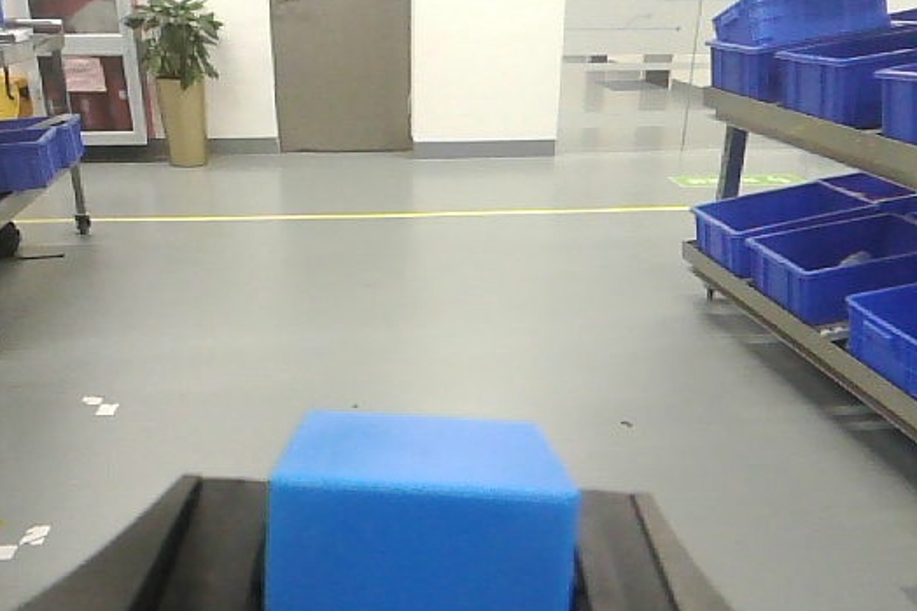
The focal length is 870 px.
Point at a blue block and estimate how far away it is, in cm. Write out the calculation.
Location: (422, 533)
Opposite edges: (266, 585), (569, 601)
Apparent size = √((569 − 266)² + (601 − 585)²) = 303 px
Actual size ≈ 3.2 cm
Distance from the camera = focal length × actual size / apparent size = 870 × 3.2 / 303 = 9.2 cm
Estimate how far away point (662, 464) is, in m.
2.016
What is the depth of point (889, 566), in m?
1.686
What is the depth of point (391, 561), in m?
0.091
